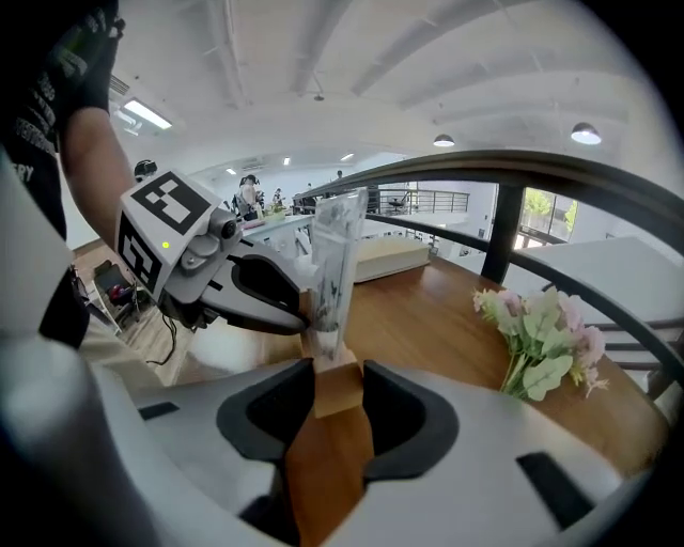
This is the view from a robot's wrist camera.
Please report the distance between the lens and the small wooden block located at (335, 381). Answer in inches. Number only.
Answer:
3.7
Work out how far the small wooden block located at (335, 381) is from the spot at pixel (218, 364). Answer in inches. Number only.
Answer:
7.4
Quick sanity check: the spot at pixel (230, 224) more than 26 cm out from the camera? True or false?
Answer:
false
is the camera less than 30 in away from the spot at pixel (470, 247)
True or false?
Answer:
true
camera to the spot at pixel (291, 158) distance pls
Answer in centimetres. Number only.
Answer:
390.0
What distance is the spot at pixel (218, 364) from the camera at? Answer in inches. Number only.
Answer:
6.8
